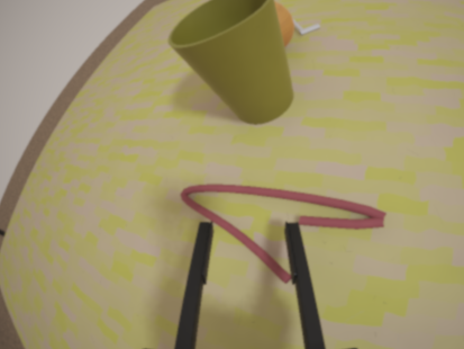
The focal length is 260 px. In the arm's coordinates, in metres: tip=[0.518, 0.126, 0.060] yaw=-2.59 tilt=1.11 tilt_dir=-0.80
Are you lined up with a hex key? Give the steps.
Hex key: pixel (306, 30)
Spot straight below the gripper: (264, 238)
Error right in the image ≈ 0.064 m
Error up in the image ≈ 0.243 m
Image right, in the arm's axes = (cos(yaw), sin(yaw)) = (cos(-2.59), sin(-2.59)) = (-0.852, -0.524)
Image up, in the arm's axes = (-sin(yaw), cos(yaw)) = (0.524, -0.852)
Move = error right × image right + error up × image up = 0.064 × (-0.852, -0.524) + 0.243 × (0.524, -0.852) = (0.073, -0.241) m
Goal = tip + move = (0.518, 0.126) + (0.073, -0.241) = (0.591, -0.115) m
Distance to move = √(0.073² + (-0.241)²) = 0.252 m
Lined up (within 0.02 m)? 0.252 ≥ 0.02, so no
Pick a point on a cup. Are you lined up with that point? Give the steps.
Cup: pixel (238, 52)
Spot straight below the gripper: (264, 238)
Error right in the image ≈ 0.014 m (as if seen from straight overhead; perspective puts the point's pixel left of the landing spot)
Error up in the image ≈ 0.098 m
Image right, in the arm's axes = (cos(yaw), sin(yaw)) = (cos(-2.59), sin(-2.59)) = (-0.852, -0.524)
Image up, in the arm's axes = (-sin(yaw), cos(yaw)) = (0.524, -0.852)
Move = error right × image right + error up × image up = 0.014 × (-0.852, -0.524) + 0.098 × (0.524, -0.852) = (0.039, -0.091) m
Goal = tip + move = (0.518, 0.126) + (0.039, -0.091) = (0.557, 0.035) m
Distance to move = √(0.039² + (-0.091)²) = 0.099 m
Lined up (within 0.02 m)? 0.099 ≥ 0.02, so no
